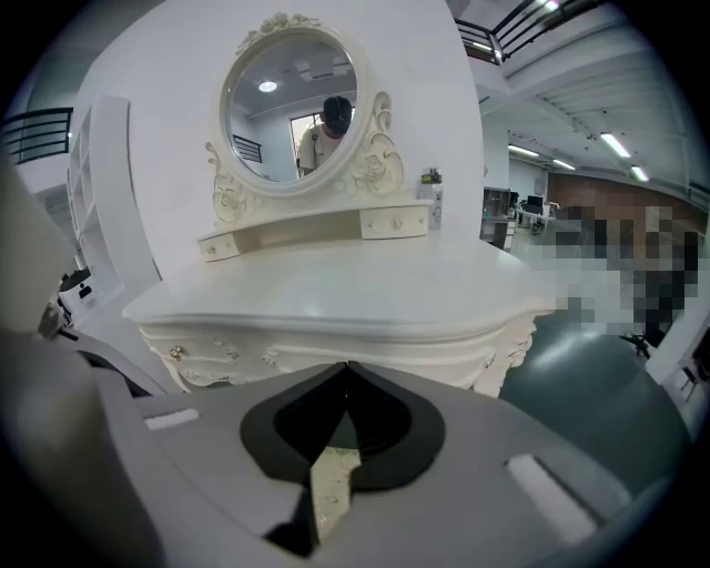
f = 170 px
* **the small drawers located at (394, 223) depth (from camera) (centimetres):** 38.5
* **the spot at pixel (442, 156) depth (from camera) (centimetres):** 39.7
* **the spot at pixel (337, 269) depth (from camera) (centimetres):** 28.4
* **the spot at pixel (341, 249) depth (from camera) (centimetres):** 38.5
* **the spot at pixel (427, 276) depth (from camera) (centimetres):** 22.6
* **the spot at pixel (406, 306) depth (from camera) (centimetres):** 17.4
